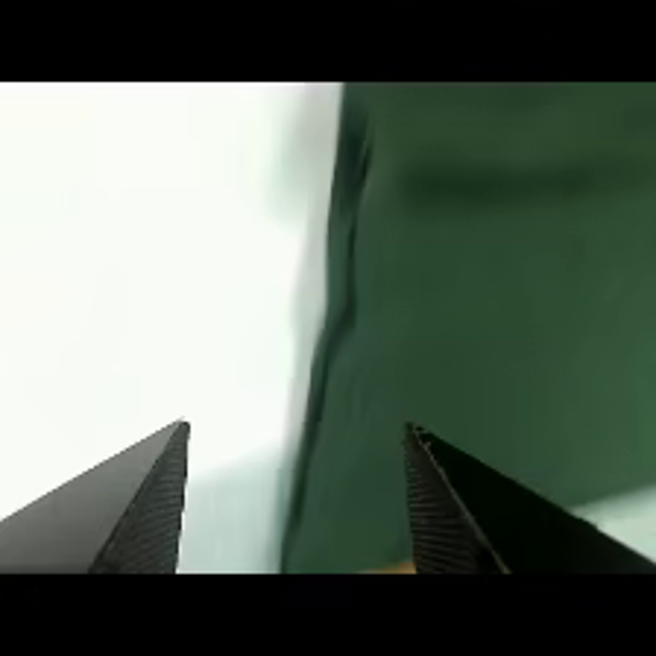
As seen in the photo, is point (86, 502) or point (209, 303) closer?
point (86, 502)

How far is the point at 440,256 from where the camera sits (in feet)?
0.96

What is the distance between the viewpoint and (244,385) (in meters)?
0.28

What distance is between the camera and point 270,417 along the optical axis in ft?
0.98

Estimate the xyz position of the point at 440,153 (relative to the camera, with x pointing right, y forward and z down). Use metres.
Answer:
(0.052, 0.269, -0.071)

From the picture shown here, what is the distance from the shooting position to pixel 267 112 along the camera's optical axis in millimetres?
232

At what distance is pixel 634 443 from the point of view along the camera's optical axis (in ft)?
1.43

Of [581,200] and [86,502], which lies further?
[581,200]

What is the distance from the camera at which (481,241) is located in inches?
11.80

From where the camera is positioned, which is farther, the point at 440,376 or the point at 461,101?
the point at 440,376

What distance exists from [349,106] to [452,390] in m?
0.15

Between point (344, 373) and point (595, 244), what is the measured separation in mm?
137

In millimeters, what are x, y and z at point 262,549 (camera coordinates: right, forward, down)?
(-21, 338, 101)

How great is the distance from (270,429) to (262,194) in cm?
10.6

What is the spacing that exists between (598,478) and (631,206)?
189 mm

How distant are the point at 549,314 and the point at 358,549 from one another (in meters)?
0.15

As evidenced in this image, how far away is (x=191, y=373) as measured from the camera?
0.882ft

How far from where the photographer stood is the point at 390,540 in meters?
0.38

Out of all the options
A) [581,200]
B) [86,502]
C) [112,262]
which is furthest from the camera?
[581,200]

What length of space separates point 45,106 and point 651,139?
0.26 meters

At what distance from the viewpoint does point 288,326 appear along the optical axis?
278 mm

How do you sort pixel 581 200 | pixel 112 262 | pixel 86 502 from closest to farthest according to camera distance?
pixel 86 502
pixel 112 262
pixel 581 200

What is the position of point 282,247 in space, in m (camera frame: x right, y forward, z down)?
(-0.008, 0.259, -0.034)
